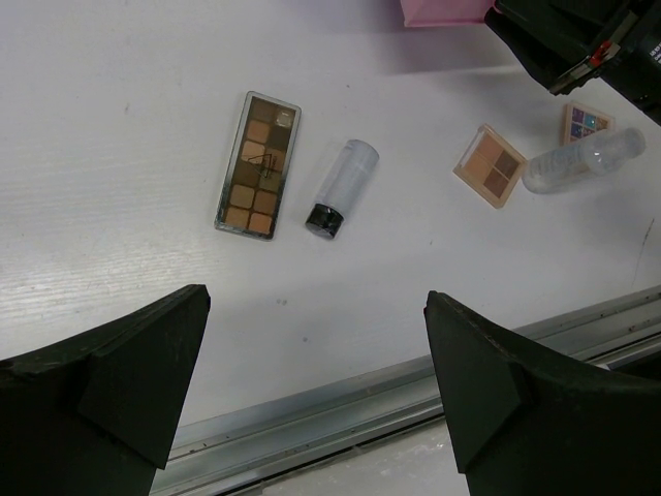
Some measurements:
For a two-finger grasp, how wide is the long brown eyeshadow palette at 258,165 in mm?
51 millimetres

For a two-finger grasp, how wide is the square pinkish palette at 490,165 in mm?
70 millimetres

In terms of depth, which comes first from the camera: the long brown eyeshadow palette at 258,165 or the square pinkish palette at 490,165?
the long brown eyeshadow palette

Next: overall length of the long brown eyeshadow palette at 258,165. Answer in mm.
129 millimetres

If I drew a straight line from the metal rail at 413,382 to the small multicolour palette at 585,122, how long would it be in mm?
379 millimetres

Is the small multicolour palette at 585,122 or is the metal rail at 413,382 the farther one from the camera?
the small multicolour palette

